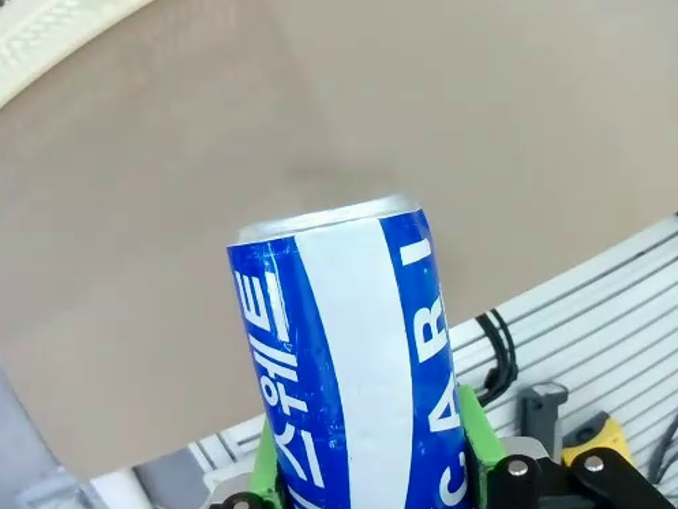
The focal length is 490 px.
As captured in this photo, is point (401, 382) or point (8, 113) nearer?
point (401, 382)

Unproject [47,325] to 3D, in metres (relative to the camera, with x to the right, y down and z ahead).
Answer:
(-0.280, 0.064, 0.412)

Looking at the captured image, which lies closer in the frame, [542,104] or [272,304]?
[272,304]

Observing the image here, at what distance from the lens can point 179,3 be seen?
36.9cm

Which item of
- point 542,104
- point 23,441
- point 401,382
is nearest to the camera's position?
point 401,382

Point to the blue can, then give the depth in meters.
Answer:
(355, 392), 0.099 meters

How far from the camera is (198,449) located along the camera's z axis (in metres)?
0.536

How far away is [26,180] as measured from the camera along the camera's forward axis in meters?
0.391

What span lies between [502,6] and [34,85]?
1.383 feet

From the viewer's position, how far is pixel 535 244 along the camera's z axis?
0.400 meters

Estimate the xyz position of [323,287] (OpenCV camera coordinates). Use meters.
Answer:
(-0.003, 0.007, 0.099)

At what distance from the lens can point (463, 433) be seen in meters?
0.109

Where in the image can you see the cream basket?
(51,2)

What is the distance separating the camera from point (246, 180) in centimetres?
39.3

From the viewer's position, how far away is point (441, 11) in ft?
1.215

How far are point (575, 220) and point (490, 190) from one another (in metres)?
0.084

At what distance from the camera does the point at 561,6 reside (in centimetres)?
36.7

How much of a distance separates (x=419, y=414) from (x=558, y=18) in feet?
1.315

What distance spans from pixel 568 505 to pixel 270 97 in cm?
36.1
